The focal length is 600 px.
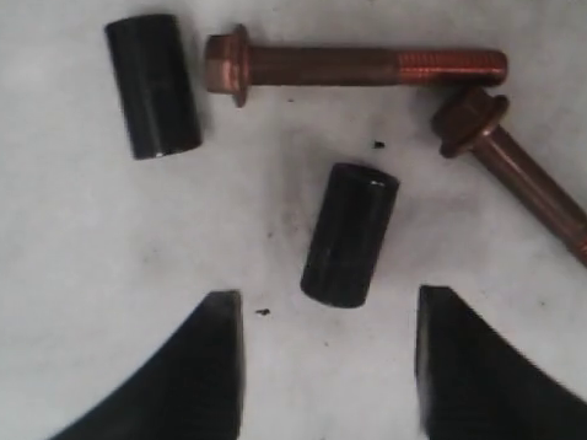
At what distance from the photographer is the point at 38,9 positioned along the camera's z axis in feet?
0.490

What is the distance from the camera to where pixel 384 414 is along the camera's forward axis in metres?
0.168

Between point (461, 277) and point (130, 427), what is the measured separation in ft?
0.340

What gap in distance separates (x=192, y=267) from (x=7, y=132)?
2.32 inches

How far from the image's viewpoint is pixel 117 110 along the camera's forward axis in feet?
0.504

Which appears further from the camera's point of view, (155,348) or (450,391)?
(155,348)

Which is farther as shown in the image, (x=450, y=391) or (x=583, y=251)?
(x=583, y=251)

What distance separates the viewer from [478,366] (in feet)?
0.284

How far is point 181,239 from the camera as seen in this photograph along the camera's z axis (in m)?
0.161

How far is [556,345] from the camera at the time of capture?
0.522ft

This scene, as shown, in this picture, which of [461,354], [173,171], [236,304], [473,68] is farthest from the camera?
[173,171]

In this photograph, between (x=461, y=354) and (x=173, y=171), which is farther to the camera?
(x=173, y=171)

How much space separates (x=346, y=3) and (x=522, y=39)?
0.043 meters

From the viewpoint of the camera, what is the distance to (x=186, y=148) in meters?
0.147

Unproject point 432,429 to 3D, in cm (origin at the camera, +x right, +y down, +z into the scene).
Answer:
(2.4, 3.6, 10.9)

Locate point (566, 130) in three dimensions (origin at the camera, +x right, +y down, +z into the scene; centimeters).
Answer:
(6.7, -2.2, 14.6)

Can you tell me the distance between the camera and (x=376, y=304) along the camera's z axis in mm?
161

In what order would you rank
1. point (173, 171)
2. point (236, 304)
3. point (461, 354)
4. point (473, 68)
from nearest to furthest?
point (461, 354), point (236, 304), point (473, 68), point (173, 171)

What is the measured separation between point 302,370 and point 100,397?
57 millimetres

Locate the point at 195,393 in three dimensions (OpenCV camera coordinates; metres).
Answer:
(-0.013, 0.024, 0.086)

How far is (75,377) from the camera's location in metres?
0.173

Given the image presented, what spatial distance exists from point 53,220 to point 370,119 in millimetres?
87

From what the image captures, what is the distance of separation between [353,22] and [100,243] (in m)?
0.088
